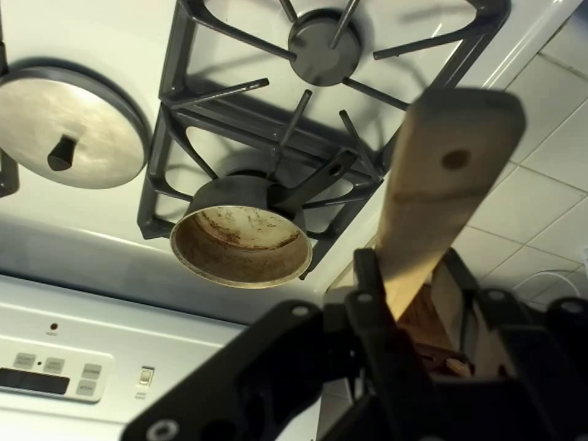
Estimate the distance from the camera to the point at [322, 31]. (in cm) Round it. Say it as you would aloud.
Forty-one centimetres.
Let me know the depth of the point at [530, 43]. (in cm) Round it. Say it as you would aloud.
Forty centimetres.
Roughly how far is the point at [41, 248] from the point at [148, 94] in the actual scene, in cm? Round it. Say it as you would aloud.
Thirty-two centimetres.
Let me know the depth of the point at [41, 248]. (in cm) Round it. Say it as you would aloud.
Sixty-six centimetres.
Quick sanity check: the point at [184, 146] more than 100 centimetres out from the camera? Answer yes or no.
No.
